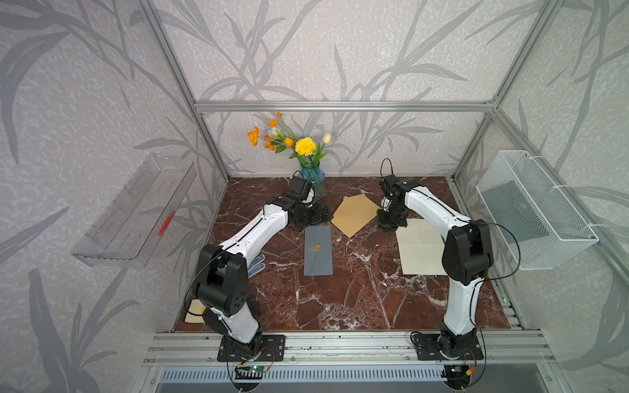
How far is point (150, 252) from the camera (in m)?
0.611
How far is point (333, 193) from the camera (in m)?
1.164
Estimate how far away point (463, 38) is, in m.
0.808
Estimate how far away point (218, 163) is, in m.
1.164
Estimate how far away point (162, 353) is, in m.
0.747
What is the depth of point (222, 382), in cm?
70.3
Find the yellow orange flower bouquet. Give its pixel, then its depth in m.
(276, 137), 1.029 m
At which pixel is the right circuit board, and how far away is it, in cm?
(457, 377), 70.2 cm
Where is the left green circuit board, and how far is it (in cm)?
(252, 372), 72.5 cm
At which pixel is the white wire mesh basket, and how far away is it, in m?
(549, 235), 0.607 m
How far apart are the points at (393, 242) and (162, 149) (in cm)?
92.0
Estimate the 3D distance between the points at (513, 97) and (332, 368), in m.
1.123
